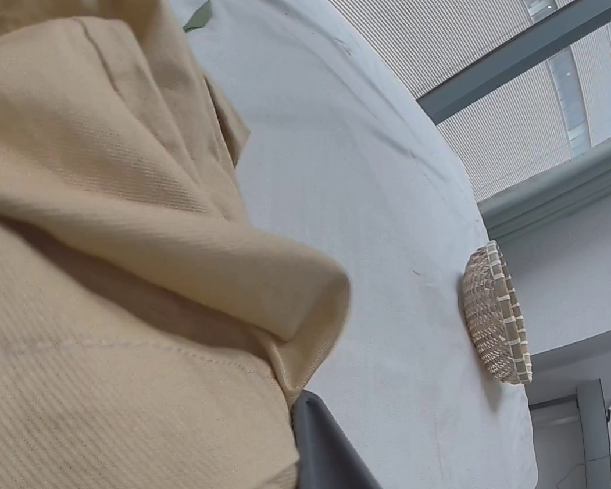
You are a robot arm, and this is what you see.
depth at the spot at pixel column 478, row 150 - 1424 mm.
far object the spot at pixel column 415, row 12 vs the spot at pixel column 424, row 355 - The spot at pixel column 415, row 12.
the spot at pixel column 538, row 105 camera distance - 1171 mm.
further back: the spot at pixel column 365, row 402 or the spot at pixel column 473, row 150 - The spot at pixel column 473, row 150.
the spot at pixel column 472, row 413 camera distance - 387 mm.
